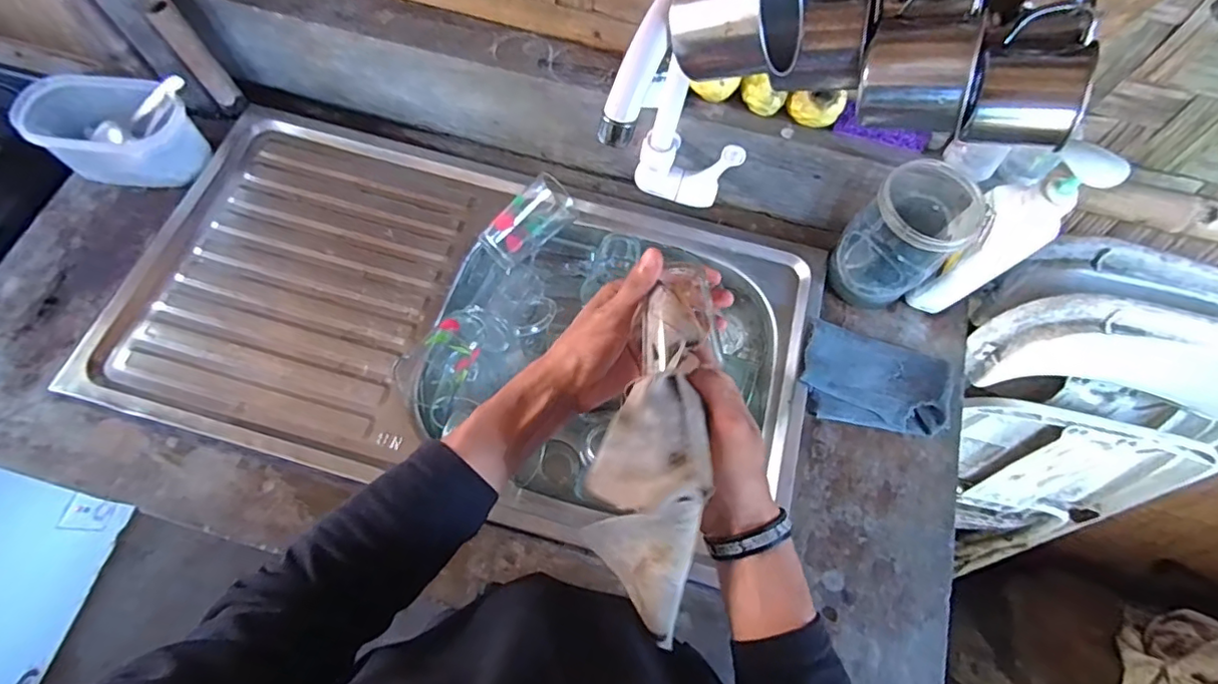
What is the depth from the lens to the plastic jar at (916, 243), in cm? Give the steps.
Edge pixels: (959, 171), (848, 303)
Actual size across the view ≈ 18.6 cm
Size in pixels = √((959 - 848)² + (303 - 171)²) = 172 px
Focal length ≈ 580 px
Depth = focal length × actual size / size in pixels = 580 × 18.6 / 172 = 62.7 cm
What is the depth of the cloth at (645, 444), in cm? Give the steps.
Edge pixels: (659, 284), (668, 650)
Actual size across the view ≈ 23.9 cm
Size in pixels = √((668 - 659)² + (650 - 284)²) = 366 px
Depth = focal length × actual size / size in pixels = 580 × 23.9 / 366 = 37.9 cm
